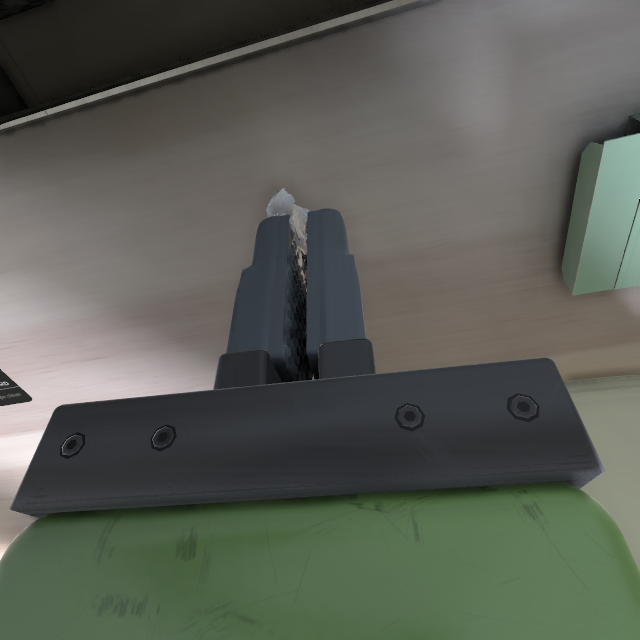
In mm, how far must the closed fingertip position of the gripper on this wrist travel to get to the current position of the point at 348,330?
53

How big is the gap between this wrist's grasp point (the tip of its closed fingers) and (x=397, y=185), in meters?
0.057

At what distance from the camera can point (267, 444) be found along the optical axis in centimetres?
6.3

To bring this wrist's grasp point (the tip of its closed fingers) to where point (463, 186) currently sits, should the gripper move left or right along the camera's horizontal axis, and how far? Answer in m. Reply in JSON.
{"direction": "right", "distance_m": 0.063}

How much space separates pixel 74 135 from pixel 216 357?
12.5cm

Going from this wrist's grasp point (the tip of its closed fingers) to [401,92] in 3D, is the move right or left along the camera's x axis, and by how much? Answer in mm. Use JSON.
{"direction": "right", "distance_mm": 33}

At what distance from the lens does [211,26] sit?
28.36 inches

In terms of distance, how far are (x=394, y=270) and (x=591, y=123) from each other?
9.2 cm

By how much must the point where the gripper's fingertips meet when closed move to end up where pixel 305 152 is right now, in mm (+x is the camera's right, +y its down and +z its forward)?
(-2, -45, 20)

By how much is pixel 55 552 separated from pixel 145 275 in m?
0.149

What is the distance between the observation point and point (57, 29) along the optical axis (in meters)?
0.728

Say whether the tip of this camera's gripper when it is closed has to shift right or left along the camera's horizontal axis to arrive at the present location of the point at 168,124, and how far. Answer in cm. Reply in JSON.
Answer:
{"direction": "left", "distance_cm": 5.4}

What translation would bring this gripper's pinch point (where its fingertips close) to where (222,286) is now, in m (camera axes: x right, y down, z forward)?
(-0.046, 0.004, 0.061)

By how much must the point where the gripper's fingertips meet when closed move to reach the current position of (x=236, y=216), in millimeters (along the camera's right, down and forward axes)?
(-33, -24, 37)

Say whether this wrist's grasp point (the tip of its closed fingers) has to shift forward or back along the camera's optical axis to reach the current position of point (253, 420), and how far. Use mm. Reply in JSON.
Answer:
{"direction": "back", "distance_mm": 63}

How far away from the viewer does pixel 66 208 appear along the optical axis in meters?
0.166

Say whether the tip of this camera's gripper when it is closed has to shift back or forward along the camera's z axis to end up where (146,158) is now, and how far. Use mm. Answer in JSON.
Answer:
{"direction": "forward", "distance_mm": 22}

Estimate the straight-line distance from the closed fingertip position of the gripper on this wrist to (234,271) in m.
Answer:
0.067

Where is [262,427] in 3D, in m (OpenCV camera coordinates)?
(-0.010, 0.019, 0.065)

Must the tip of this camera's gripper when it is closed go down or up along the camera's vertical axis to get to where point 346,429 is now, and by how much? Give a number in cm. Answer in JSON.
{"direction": "down", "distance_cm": 4.0}
